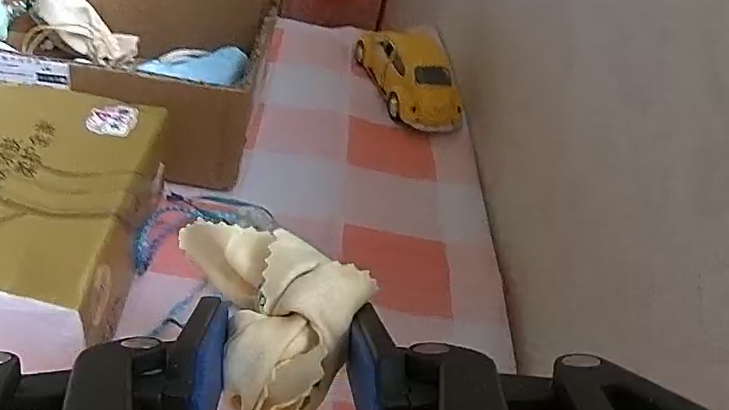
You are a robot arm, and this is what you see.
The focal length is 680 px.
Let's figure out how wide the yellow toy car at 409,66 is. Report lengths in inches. Roughly 2.0 in.
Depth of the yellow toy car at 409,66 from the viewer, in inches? Roughly 17.5 in.
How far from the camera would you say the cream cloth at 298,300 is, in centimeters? Roughly 13.3 cm.
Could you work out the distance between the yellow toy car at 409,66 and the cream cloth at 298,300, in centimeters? Roughly 33.4 cm.
